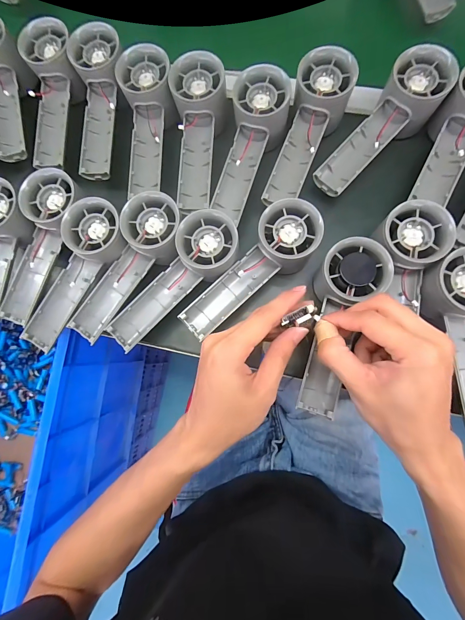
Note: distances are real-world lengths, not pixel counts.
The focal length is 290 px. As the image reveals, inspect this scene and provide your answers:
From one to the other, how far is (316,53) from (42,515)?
67.2 centimetres

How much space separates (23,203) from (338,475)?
496mm

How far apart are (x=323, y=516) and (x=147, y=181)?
0.437 m

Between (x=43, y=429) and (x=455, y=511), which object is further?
(x=43, y=429)

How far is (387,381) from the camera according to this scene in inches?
7.99

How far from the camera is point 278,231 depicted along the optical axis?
0.897ft

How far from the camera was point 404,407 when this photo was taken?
194mm

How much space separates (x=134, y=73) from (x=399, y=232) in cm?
31.6

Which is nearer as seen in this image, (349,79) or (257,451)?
(349,79)

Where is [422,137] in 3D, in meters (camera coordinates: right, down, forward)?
(0.212, -0.192, 0.320)

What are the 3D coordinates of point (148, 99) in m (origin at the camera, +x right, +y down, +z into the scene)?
(-0.090, -0.226, 0.308)

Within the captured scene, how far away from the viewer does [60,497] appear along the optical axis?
46.8cm

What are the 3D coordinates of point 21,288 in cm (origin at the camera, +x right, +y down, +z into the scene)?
(-22.5, -2.3, 30.7)

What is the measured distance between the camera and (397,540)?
14.34 inches

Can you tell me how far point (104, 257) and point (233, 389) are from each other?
0.624ft

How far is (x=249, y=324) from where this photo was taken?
216 mm

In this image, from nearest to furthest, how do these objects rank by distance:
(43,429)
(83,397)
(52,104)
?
(52,104)
(43,429)
(83,397)

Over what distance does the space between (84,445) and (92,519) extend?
286 millimetres

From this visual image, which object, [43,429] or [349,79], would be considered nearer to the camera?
[349,79]

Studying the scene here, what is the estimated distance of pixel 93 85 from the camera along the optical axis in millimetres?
323

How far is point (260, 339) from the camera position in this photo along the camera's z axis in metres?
0.216

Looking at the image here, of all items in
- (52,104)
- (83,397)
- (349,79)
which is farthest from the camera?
(83,397)

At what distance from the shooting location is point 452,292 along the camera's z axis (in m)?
0.246
